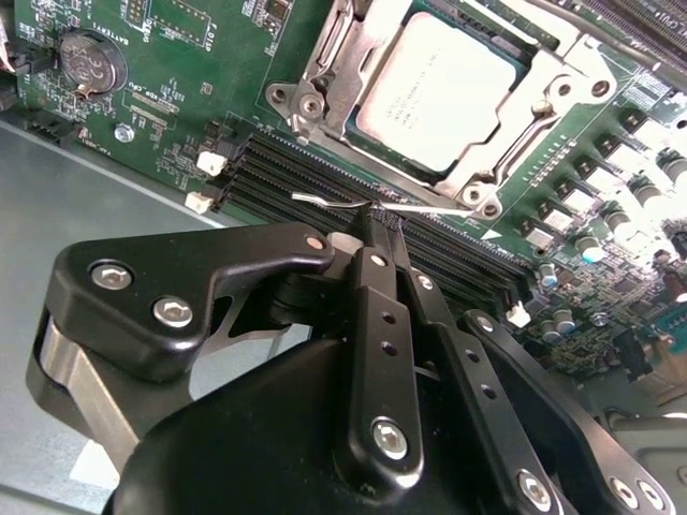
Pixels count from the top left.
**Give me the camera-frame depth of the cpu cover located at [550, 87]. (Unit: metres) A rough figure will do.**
0.13 metres, roughly.

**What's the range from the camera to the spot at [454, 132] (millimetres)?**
It's 147 millimetres away.

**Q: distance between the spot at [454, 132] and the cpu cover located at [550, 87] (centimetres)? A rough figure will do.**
approx 3 centimetres

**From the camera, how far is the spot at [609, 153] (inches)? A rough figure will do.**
Close to 6 inches.

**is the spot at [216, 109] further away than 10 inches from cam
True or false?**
False.

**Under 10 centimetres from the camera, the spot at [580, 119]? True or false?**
False.

